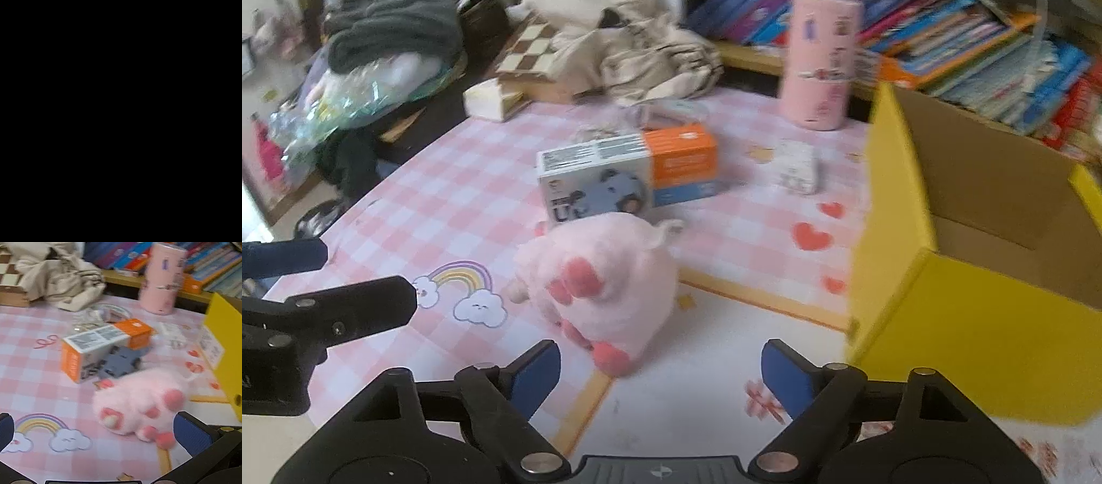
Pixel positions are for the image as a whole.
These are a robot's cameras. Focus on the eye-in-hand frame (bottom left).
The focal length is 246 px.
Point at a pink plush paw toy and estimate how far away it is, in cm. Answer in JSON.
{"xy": [138, 402], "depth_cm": 24.7}
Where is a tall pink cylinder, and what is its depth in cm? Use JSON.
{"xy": [163, 276], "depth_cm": 52.0}
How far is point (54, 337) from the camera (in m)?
0.43
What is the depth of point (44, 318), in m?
0.48
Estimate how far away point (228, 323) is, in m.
0.37
